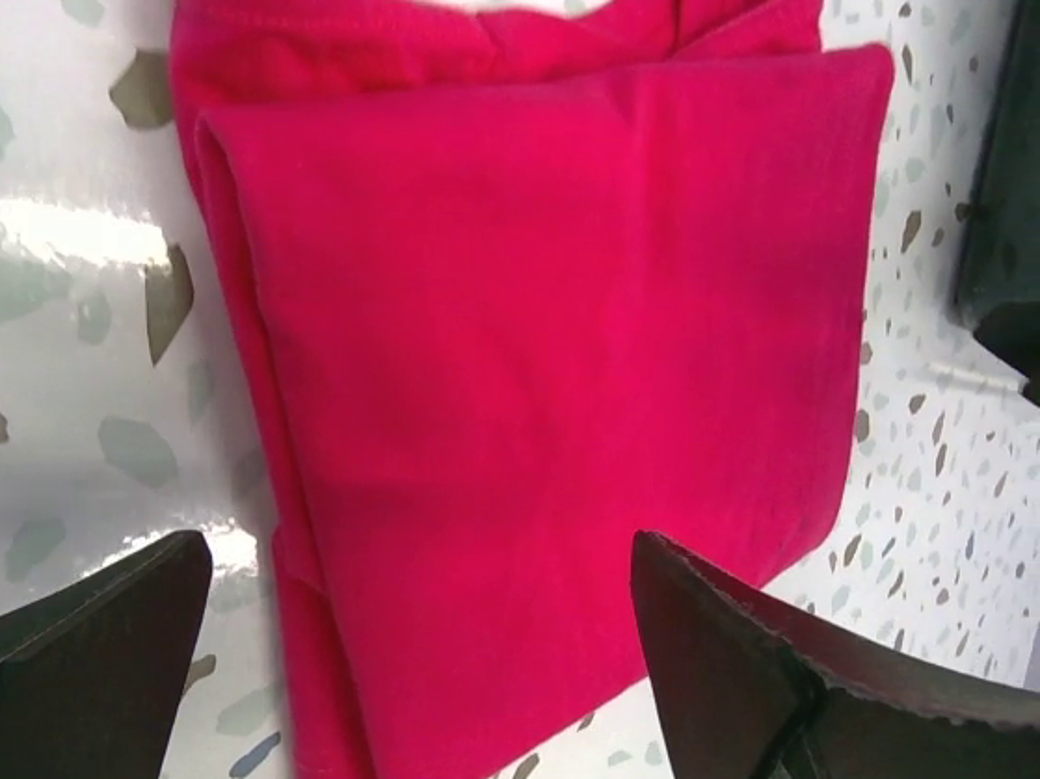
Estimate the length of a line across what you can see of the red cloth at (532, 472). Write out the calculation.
Real span ≈ 22.0 cm
Endpoints: (532, 13), (532, 746)
Apparent span = 746 − 13 = 733 px
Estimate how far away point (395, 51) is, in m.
0.17
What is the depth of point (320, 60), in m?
0.16
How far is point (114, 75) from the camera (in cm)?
15.2
